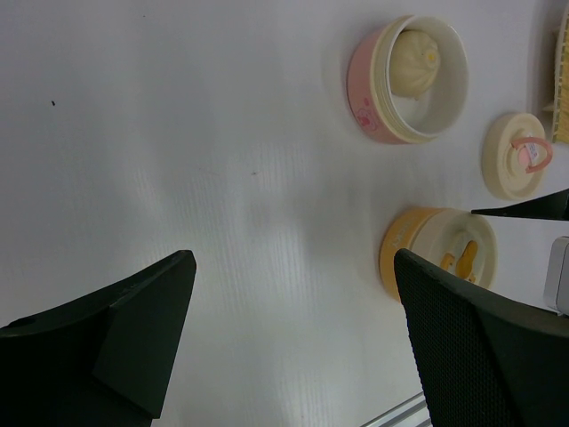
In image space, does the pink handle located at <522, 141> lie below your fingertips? No.
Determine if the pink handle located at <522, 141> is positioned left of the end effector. No.
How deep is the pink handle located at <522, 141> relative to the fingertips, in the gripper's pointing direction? 278 mm more.
